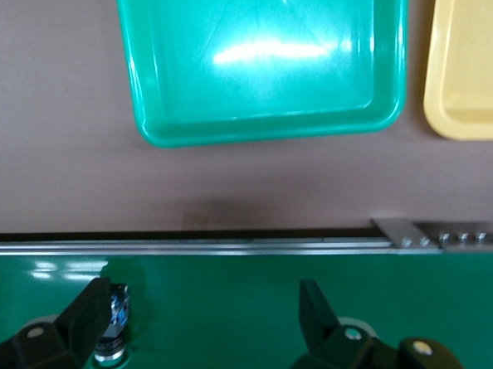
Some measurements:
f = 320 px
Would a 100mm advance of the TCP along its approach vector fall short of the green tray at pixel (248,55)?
yes

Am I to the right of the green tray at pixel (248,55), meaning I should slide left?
no

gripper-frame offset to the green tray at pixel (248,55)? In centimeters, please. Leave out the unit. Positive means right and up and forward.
[3.1, 15.4, 16.6]

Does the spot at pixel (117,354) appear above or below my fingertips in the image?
below

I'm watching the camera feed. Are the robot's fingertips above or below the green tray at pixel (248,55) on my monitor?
below

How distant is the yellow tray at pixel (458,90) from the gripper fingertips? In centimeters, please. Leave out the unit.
29.2

